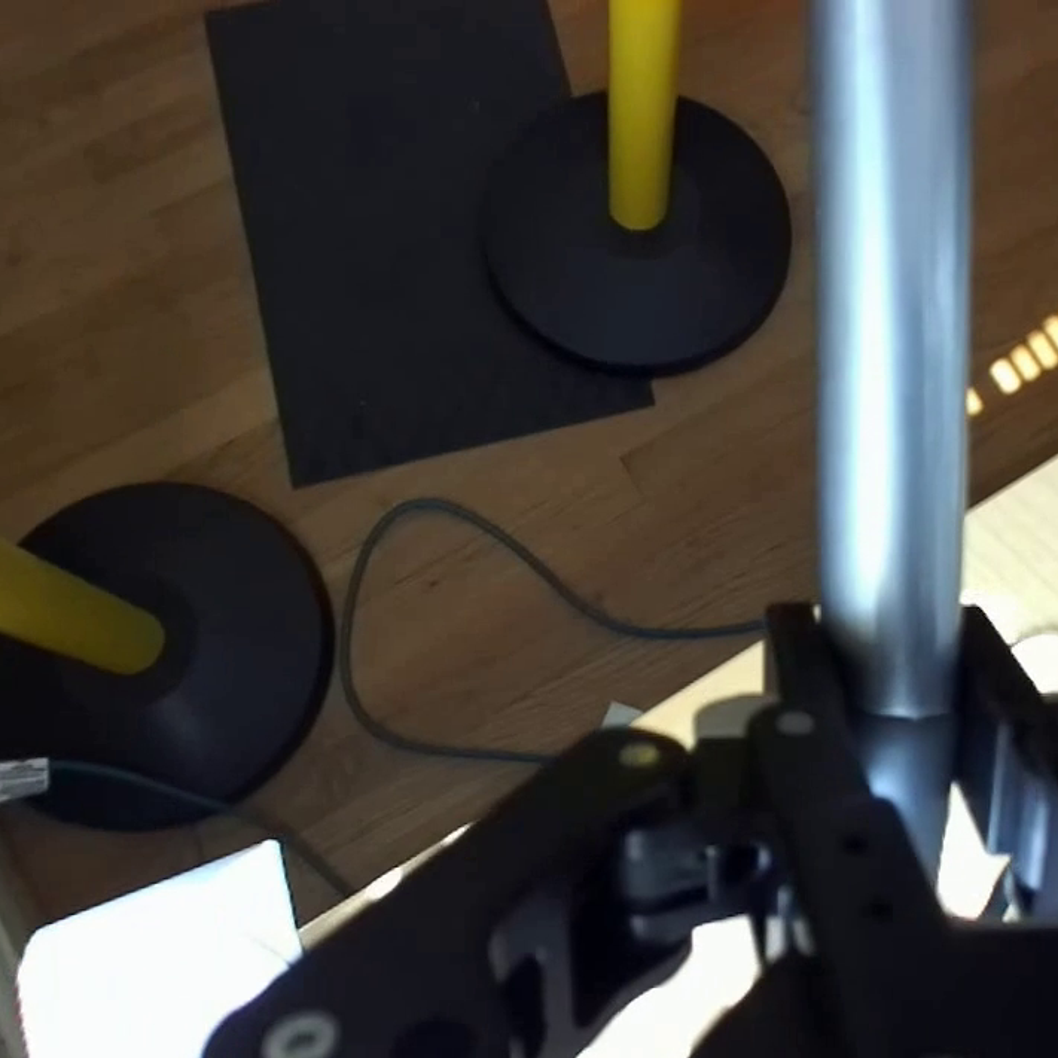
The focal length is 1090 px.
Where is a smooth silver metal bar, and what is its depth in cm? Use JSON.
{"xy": [893, 46], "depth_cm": 12.6}
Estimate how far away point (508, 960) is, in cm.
9.3
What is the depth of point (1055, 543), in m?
0.404
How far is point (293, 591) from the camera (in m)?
1.112
